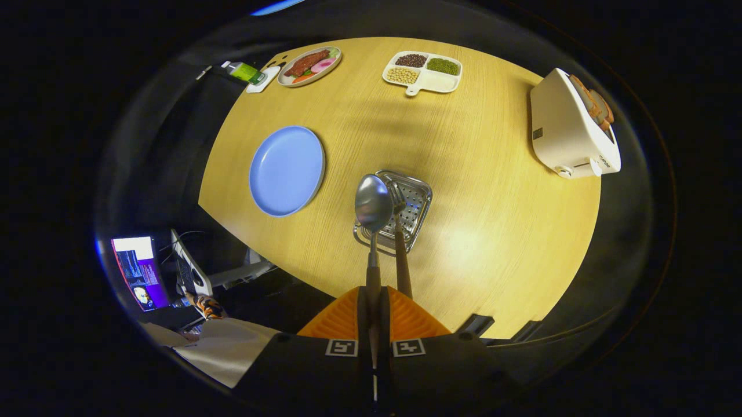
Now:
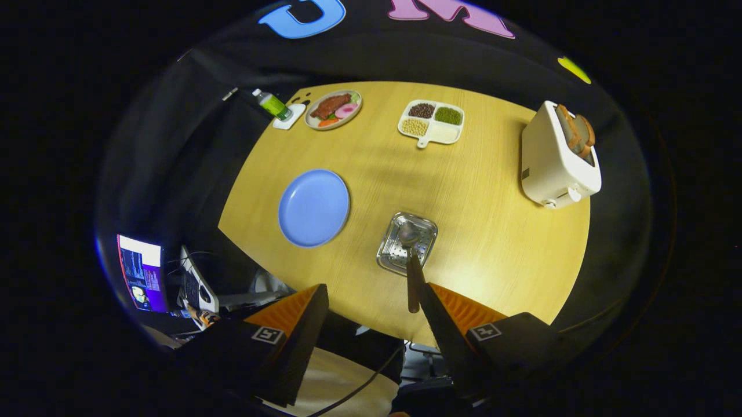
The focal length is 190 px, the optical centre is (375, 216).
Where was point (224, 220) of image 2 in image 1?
[203, 195]
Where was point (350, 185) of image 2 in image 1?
[326, 141]
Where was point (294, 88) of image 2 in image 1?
[270, 54]
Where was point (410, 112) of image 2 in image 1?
[398, 62]
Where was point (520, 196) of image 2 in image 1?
[530, 158]
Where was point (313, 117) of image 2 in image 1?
[287, 76]
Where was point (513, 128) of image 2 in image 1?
[519, 87]
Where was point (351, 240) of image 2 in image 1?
[328, 205]
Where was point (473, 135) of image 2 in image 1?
[474, 87]
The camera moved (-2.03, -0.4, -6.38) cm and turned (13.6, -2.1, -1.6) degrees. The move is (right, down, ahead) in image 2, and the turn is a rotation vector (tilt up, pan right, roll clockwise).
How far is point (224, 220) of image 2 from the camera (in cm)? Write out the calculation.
Match in image 1: (203, 195)
Lens distortion: too large to triangulate
Depth ≈ 54.5 cm
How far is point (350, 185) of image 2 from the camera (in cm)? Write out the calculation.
Match in image 1: (326, 141)
Lens distortion: too large to triangulate
Depth ≈ 42.7 cm
